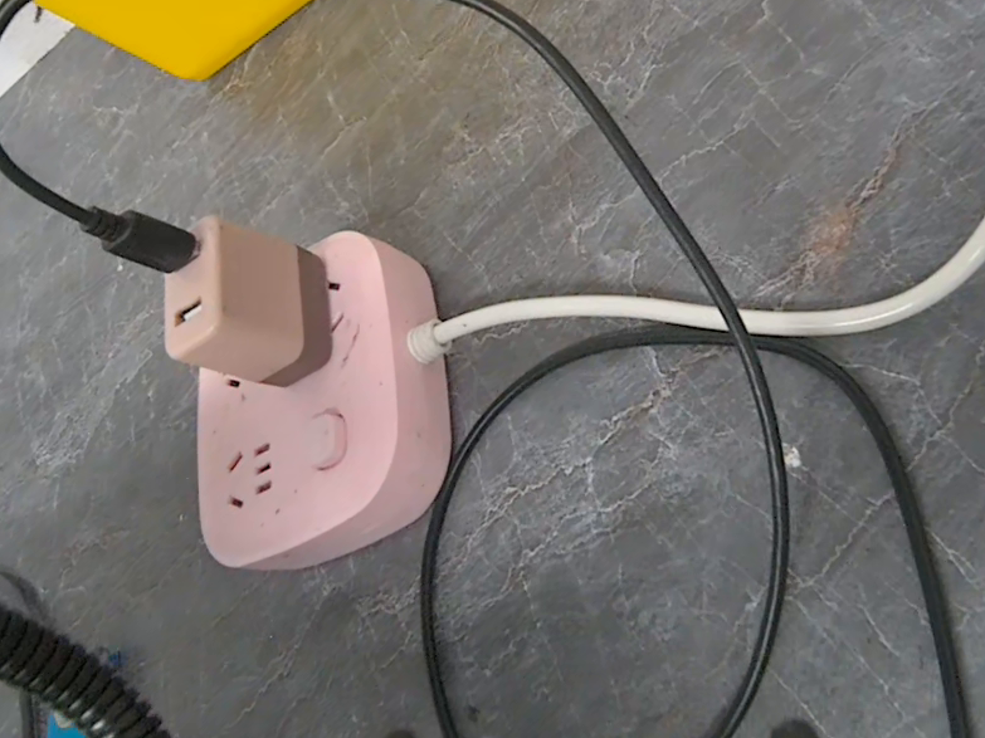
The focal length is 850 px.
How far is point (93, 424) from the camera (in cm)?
41.7
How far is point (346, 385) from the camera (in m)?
0.28
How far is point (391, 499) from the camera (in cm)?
26.5
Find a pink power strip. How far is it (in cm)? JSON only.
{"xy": [322, 457], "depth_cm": 27.0}
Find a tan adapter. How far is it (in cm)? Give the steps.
Position in the image: (247, 299)
Edge pixels: (228, 375), (274, 236)
Apparent size = sqrt((274 - 228)^2 + (375 - 236)^2) = 146 px
Actual size: about 4.4 cm
Distance from the camera = focal length * actual size / apparent size = 850 * 4.4 / 146 = 25.6 cm
